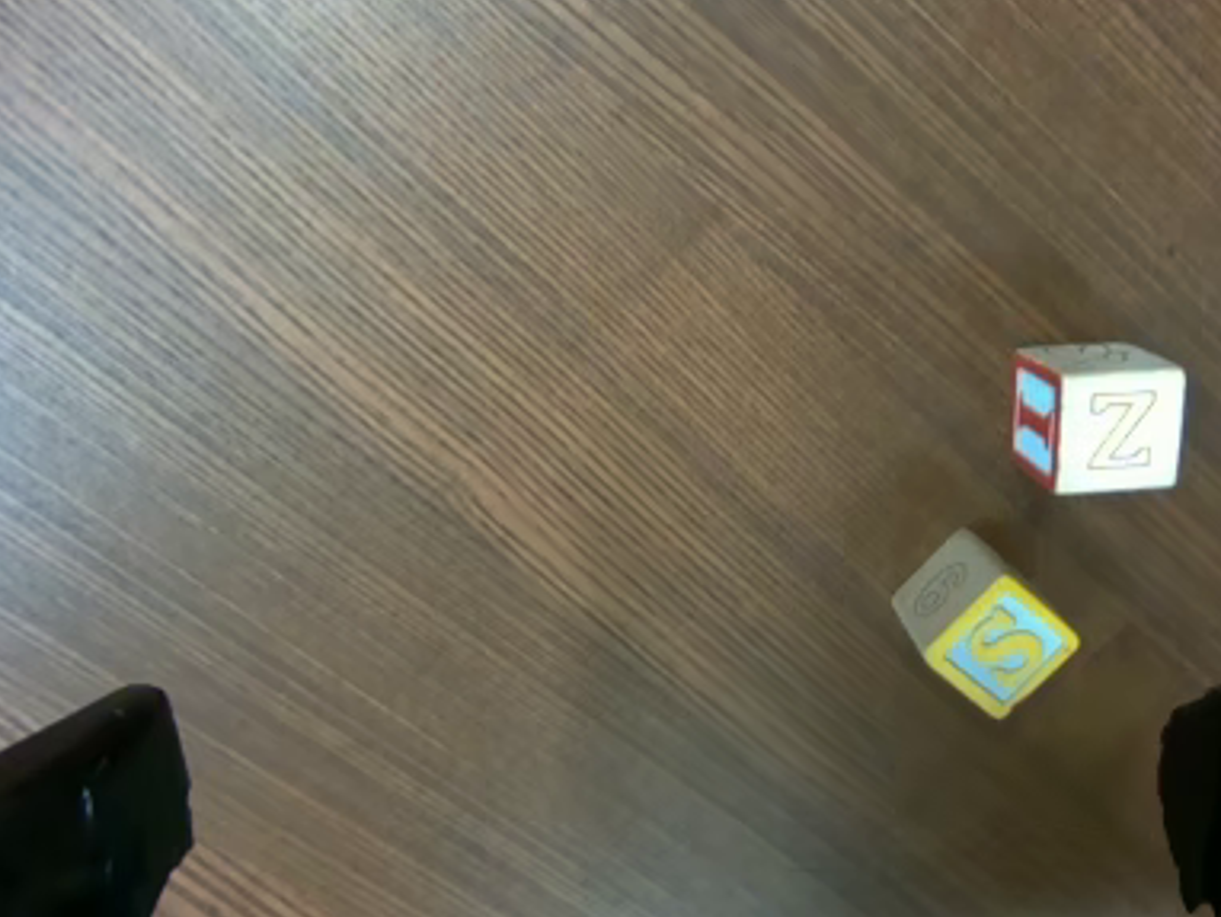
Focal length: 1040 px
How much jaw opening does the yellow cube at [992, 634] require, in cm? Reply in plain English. The yellow cube at [992, 634] is approximately 3.9 cm in width.
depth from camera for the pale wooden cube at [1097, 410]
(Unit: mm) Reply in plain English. Along the camera's viewing axis, the pale wooden cube at [1097, 410] is 243 mm out.
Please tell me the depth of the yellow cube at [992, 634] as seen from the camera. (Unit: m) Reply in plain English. The z-distance from the camera to the yellow cube at [992, 634] is 0.254 m.
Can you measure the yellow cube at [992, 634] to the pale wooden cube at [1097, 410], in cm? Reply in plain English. Measured in 3D, the distance from the yellow cube at [992, 634] to the pale wooden cube at [1097, 410] is 6.0 cm.
